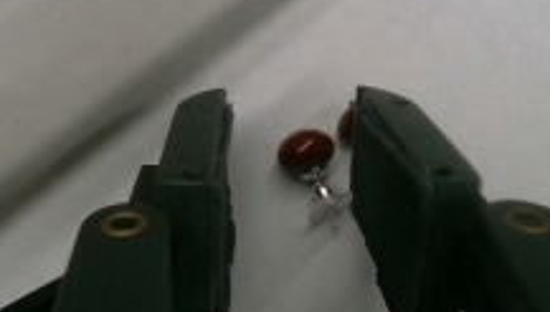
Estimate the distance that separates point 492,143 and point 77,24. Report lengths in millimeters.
98 millimeters
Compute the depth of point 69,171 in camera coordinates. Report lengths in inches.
4.3 inches
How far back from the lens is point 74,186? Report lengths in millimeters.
109 millimeters
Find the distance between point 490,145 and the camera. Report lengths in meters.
0.126 meters
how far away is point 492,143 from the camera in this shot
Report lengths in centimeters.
12.6 centimeters
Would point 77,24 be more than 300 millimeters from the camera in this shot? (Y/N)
N
